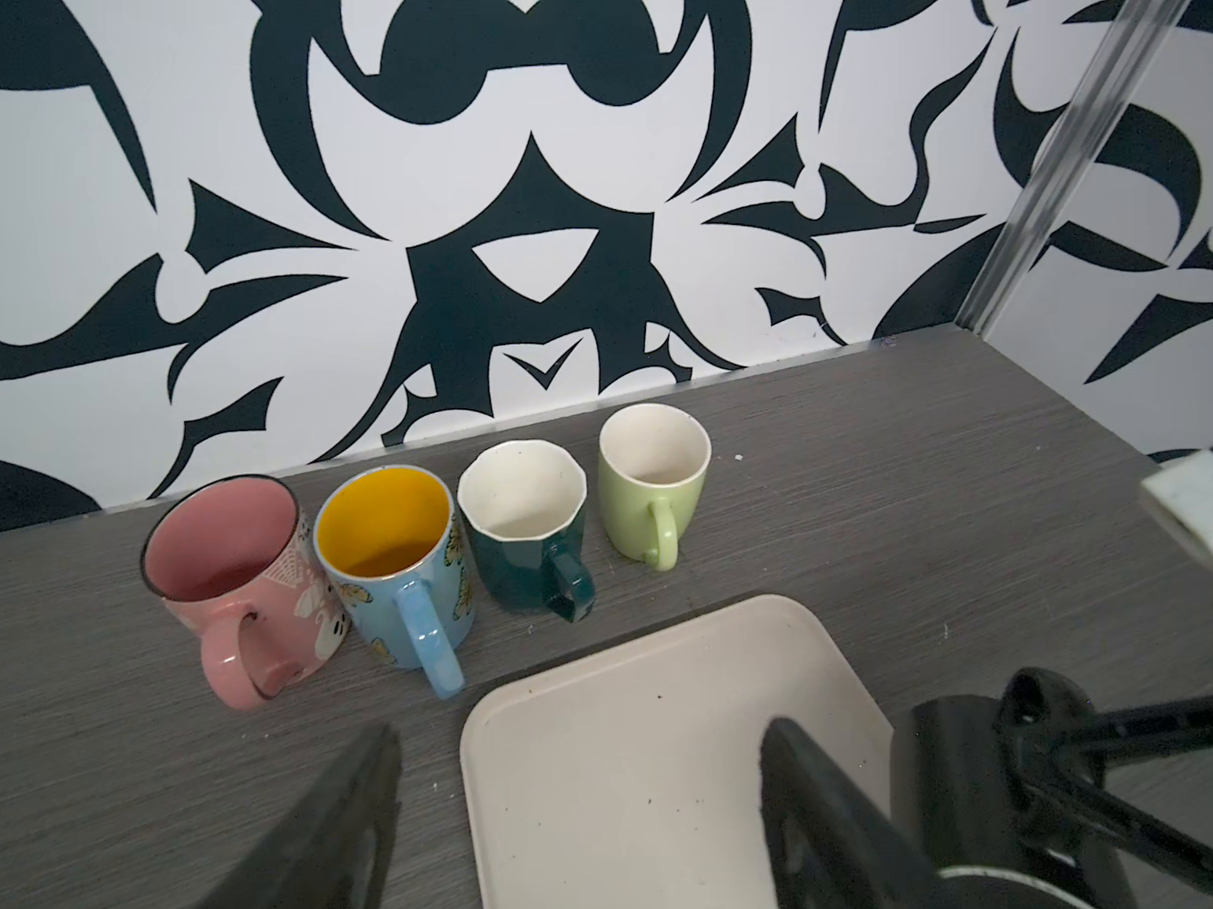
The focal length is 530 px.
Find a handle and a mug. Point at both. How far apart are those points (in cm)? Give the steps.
Handle: at (425, 631), depth ≈ 29.6 cm
Mug: at (520, 493), depth ≈ 39.1 cm
Gap in the image plane ≈ 7.9 cm
Depth gap = 39.1 − 29.6 = 9.5 cm
Straight-line distance = √(gap in the image plane² + depth gap²) = √(7.9² + 9.5²) = 12.4 cm
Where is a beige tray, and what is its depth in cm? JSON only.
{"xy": [610, 752], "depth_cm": 34.4}
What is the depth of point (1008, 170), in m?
0.598
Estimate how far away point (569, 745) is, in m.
0.346
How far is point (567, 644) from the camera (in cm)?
39.6
